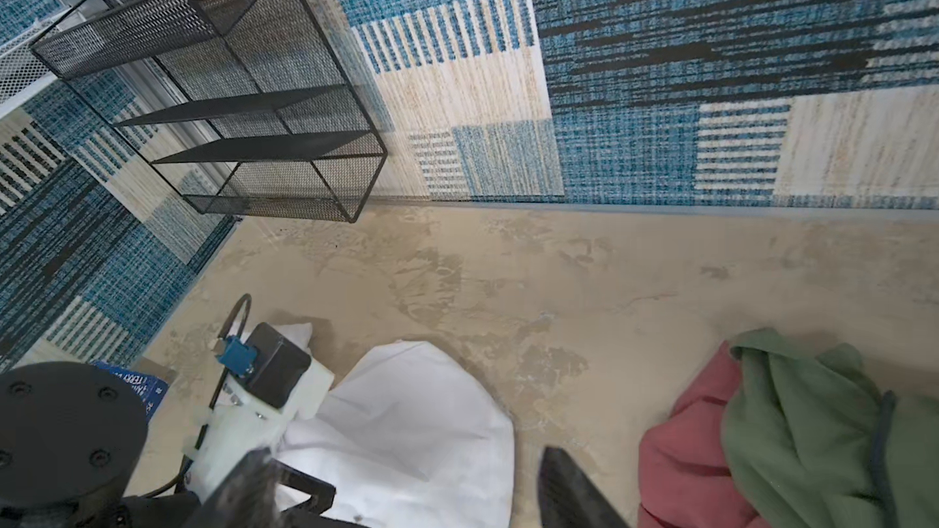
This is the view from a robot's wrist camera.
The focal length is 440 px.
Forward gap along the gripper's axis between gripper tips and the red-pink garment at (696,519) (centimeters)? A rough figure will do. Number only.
11
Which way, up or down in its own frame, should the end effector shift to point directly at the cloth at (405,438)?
down
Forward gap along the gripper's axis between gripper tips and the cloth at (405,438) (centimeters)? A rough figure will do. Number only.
23
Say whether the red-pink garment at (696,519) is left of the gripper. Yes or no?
no
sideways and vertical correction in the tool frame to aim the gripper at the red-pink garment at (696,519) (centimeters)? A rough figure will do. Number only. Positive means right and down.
19, 20
